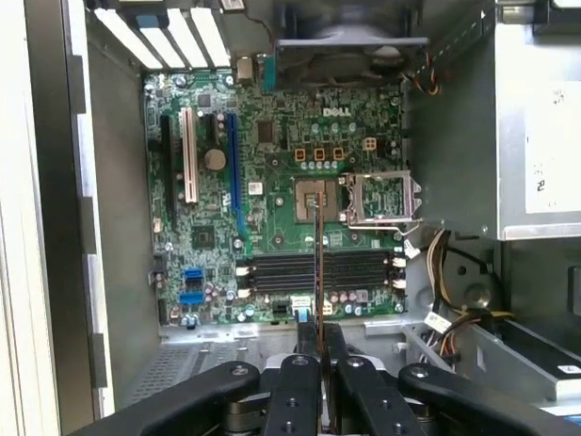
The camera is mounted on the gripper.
[request] Which is the more faraway one, the spot at (333, 24) or the spot at (489, 358)?
Options: the spot at (489, 358) | the spot at (333, 24)
[reply] the spot at (489, 358)
[request] Which is the more faraway one, the spot at (576, 115) or the spot at (10, 180)?
Options: the spot at (576, 115) | the spot at (10, 180)
[reply] the spot at (10, 180)
[request] Which is the more faraway one, the spot at (204, 108) or the spot at (429, 83)?
Options: the spot at (429, 83) | the spot at (204, 108)
[reply] the spot at (204, 108)
[request] What distance separates the spot at (429, 83) from the spot at (228, 194)?
Options: 0.958 m | 0.441 m | 0.203 m | 0.093 m
[reply] 0.203 m
[request] Could you tell me how far apart the spot at (204, 108) and the spot at (489, 358) really are?
Options: 0.336 m | 0.193 m
[reply] 0.336 m
[request] what is distance of the spot at (228, 194) to the camera
Options: 0.583 m | 0.137 m | 0.360 m | 0.222 m
[reply] 0.360 m
[request] Estimate the real-world distance between the spot at (576, 115) and the spot at (333, 24).
Options: 0.044 m | 0.300 m | 0.158 m | 0.083 m
[reply] 0.158 m
